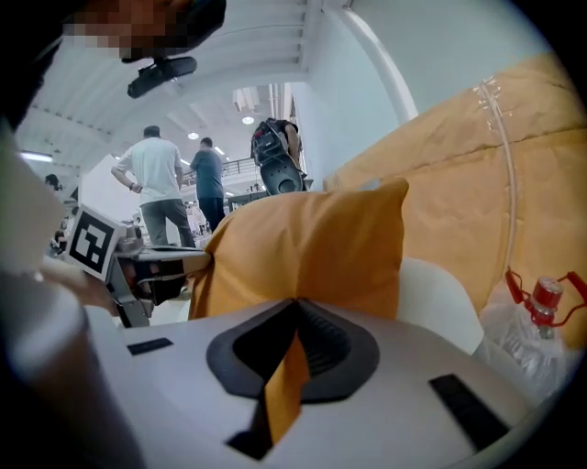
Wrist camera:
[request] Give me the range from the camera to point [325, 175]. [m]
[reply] I'd estimate 1.72 m.
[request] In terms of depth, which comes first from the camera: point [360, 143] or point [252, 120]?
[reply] It's point [360, 143].
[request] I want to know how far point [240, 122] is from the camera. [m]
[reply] Close to 5.07 m.
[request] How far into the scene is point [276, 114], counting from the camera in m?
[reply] Maybe 4.79 m.
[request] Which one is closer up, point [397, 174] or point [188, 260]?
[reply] Point [188, 260] is closer.
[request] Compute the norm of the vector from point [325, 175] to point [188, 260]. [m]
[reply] It's about 1.81 m.
